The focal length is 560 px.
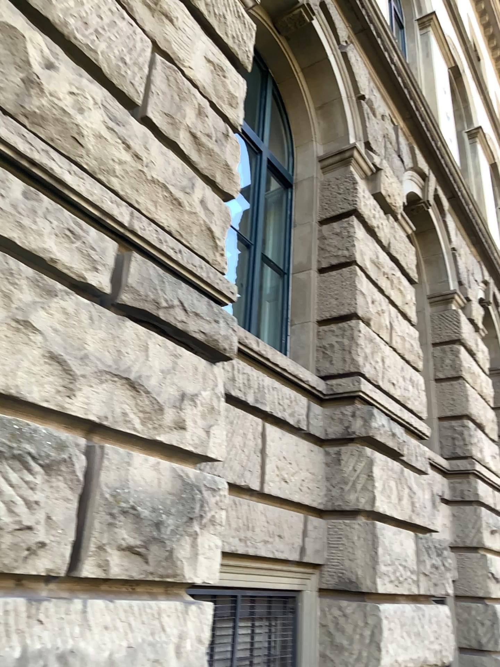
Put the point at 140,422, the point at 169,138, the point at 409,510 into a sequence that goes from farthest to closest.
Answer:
the point at 409,510
the point at 169,138
the point at 140,422

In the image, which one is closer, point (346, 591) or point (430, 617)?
point (346, 591)

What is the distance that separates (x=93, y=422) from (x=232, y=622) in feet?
6.83

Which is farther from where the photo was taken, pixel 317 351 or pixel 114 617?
pixel 317 351

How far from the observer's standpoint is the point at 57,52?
7.42ft

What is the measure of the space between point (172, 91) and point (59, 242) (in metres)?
1.33

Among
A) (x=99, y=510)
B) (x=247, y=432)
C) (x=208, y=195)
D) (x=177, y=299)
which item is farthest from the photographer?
(x=247, y=432)

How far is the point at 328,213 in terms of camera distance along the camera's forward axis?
4957 millimetres

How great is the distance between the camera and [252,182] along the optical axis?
4.72 metres

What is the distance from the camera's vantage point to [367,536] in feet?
12.2

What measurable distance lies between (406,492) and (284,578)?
5.76 ft

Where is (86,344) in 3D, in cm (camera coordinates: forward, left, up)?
(207, 61, -6)

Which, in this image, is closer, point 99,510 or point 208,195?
point 99,510

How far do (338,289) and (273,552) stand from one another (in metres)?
2.18

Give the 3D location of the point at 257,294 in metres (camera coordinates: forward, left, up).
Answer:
(4.49, -0.07, 0.26)

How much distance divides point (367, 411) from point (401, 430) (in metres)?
0.84

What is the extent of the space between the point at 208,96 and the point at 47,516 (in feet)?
8.27

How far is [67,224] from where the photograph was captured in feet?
6.89

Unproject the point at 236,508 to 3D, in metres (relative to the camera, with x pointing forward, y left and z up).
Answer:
(3.30, 0.07, -1.08)

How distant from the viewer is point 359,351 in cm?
460

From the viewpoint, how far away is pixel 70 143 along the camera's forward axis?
2.24 metres

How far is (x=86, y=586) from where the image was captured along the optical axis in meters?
1.90

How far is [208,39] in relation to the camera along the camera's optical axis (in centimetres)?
347
